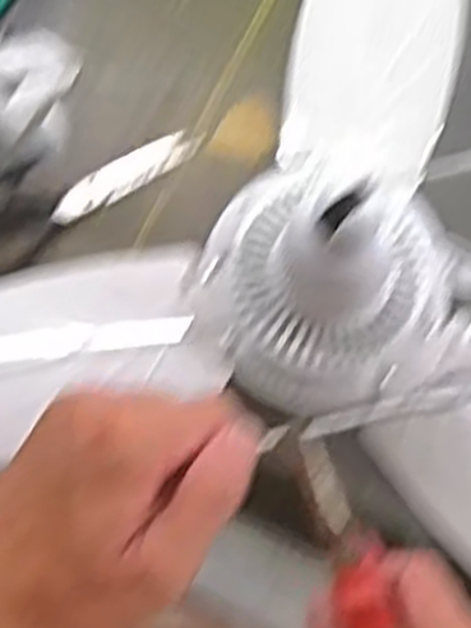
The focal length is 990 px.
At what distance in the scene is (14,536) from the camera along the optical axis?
38.1 cm

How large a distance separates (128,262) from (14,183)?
0.360 feet

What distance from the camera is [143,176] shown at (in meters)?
0.730

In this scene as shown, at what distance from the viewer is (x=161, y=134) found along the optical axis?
73.6 cm

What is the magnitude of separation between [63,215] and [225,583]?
272 mm

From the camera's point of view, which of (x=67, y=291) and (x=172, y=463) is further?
(x=67, y=291)

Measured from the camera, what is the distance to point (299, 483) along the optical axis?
399mm

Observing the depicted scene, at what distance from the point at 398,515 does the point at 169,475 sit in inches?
13.33

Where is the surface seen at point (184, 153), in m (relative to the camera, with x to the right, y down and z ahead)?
(-0.038, -0.120, 0.735)

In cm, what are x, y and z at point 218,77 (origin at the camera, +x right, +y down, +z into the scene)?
(-1.3, -18.1, 74.5)

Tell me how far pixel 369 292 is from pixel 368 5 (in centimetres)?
25.2

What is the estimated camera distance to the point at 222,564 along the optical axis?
673mm

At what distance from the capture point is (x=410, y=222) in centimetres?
65.7

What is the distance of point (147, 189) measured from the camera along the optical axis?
0.730m

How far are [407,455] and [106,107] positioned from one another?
32.8 centimetres

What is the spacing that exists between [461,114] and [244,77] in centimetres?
16.7

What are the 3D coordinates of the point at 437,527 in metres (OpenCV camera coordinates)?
(0.131, 0.135, 0.675)

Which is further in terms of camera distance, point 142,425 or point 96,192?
point 96,192

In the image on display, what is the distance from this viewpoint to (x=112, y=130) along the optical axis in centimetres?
73.2

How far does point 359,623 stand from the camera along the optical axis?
39.9cm
